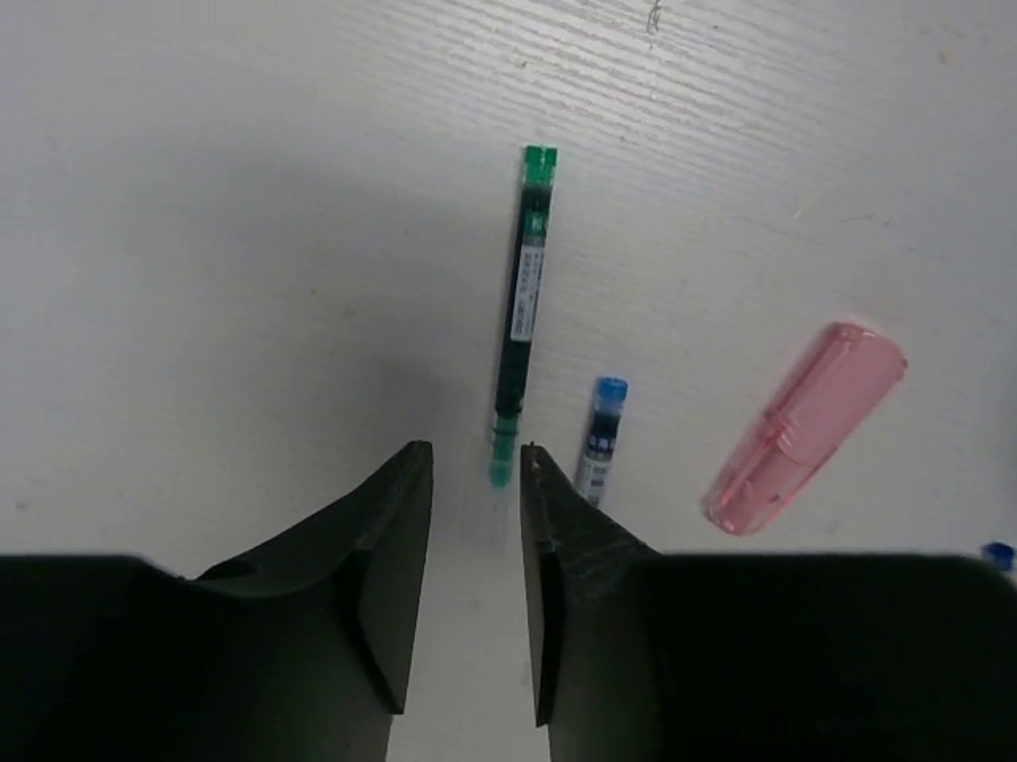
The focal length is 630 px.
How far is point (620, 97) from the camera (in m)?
0.183
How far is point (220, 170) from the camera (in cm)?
18.6
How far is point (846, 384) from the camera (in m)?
0.208
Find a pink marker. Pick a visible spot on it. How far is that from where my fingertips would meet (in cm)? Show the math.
Where the fingertips would meet: at (473, 457), depth ≈ 14.9 cm
Pink marker: at (849, 369), depth ≈ 20.6 cm
Forward = object depth - fingertip depth = 20.6 - 14.9 = 5.7 cm
Right of the fingertips ≈ 12.3 cm
Down from the fingertips ≈ -2.3 cm
Total distance = √(forward² + right² + down²) = √(5.7² + 12.3² + (-2.3)²) = 13.8 cm
